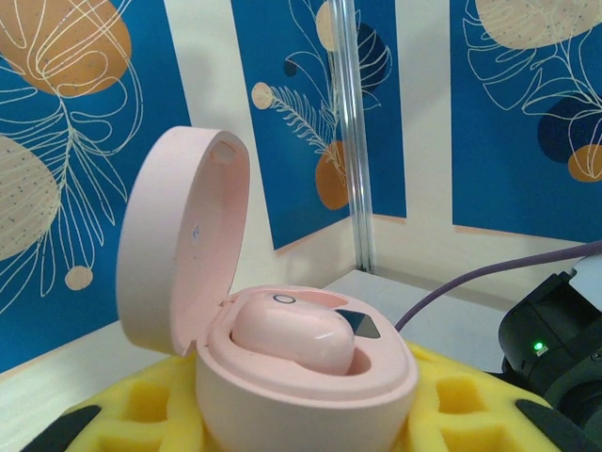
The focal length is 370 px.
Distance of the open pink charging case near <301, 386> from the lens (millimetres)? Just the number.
51
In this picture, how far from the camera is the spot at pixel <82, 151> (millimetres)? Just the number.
516
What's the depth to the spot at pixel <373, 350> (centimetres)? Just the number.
6.5
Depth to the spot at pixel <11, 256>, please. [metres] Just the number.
0.477
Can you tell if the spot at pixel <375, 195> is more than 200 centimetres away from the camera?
Nope
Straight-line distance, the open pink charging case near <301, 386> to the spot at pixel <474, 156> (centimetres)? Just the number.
75.1
